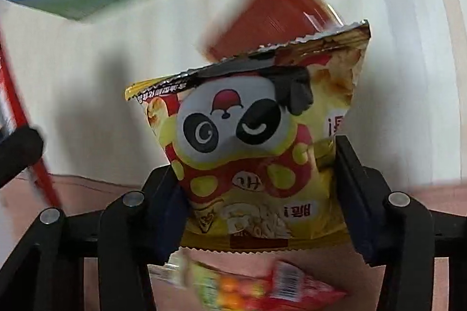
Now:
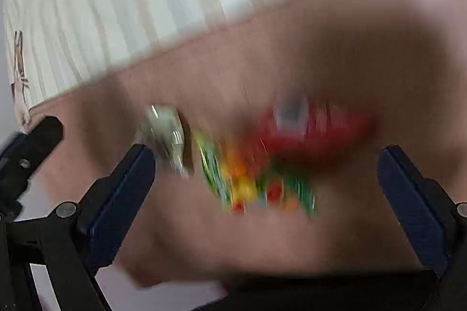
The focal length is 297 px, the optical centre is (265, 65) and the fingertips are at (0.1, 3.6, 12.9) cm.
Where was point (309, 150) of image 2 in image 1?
[300, 305]
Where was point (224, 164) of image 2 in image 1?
[222, 296]
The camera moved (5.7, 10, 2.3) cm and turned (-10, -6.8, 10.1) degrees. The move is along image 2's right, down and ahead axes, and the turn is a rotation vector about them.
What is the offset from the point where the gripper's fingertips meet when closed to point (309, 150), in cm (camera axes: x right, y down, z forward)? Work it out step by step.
Match in image 1: (300, 305)
Lens distortion: too large to triangulate
Estimated depth ≈ 19.1 cm
Right of the camera ≈ 2.9 cm
Down from the camera ≈ 5.7 cm
Offset = (right, down, depth) - fingertips = (2.9, 5.7, 19.1) - (0.1, 3.6, 12.9) = (2.8, 2.1, 6.2) cm
Would closing now pinch that exact spot? no
